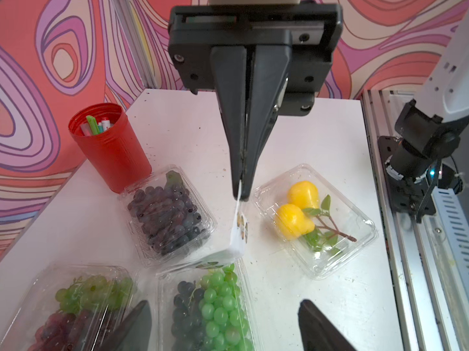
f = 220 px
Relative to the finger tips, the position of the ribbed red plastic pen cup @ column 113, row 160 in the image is higher.
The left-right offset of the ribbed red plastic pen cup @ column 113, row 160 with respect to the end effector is 0.224 meters left.
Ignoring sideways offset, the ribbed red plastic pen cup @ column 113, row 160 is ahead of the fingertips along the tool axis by 0.357 meters.
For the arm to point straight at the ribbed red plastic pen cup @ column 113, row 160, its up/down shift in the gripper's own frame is 0.062 meters down.
